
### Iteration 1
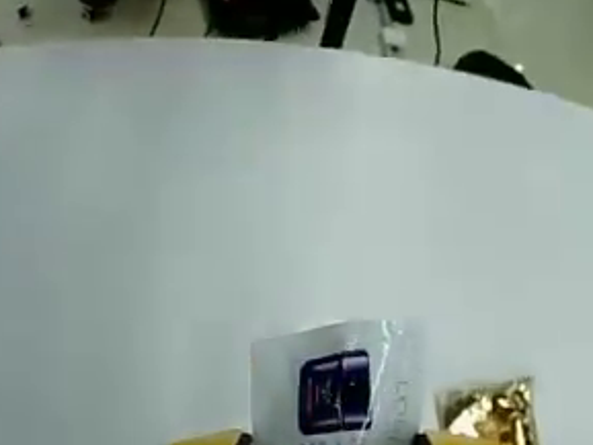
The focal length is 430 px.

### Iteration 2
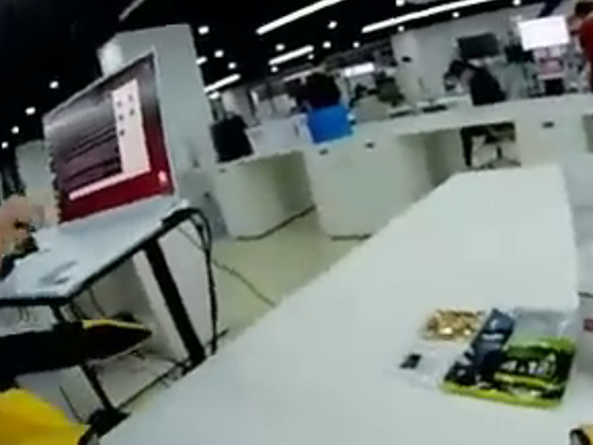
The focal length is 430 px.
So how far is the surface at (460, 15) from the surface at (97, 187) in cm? 578.7 cm
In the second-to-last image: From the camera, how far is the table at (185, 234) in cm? 22.9 cm
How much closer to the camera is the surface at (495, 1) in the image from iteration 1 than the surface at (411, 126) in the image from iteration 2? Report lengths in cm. 116.5 cm
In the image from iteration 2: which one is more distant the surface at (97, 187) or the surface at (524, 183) The surface at (524, 183)
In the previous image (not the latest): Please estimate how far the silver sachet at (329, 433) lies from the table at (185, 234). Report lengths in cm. 14.7 cm
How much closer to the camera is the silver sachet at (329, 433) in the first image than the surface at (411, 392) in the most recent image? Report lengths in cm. 26.5 cm
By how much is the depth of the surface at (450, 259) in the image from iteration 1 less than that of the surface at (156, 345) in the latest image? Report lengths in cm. 181.9 cm
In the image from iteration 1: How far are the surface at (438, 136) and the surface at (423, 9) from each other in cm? 163.1 cm
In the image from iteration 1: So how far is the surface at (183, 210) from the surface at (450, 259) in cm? 15.6 cm
